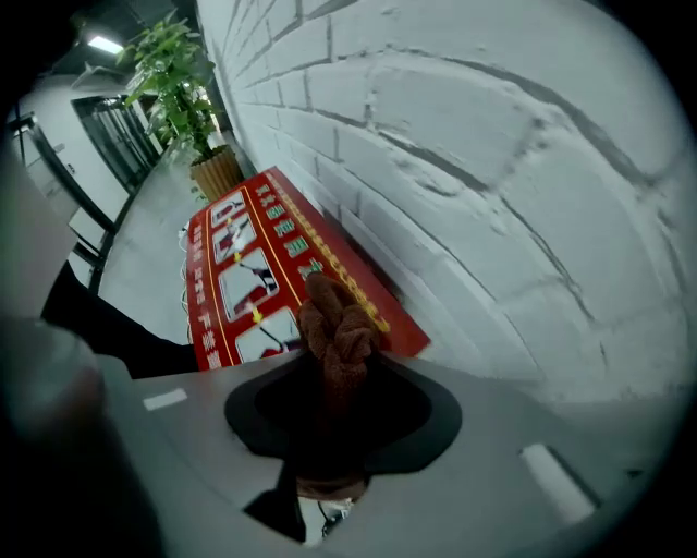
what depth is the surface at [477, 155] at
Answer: 6.7 cm.
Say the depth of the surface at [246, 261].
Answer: 15.3 cm.
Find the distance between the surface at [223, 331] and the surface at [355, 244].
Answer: 22.8 cm.
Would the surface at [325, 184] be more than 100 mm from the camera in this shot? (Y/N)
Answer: Y.
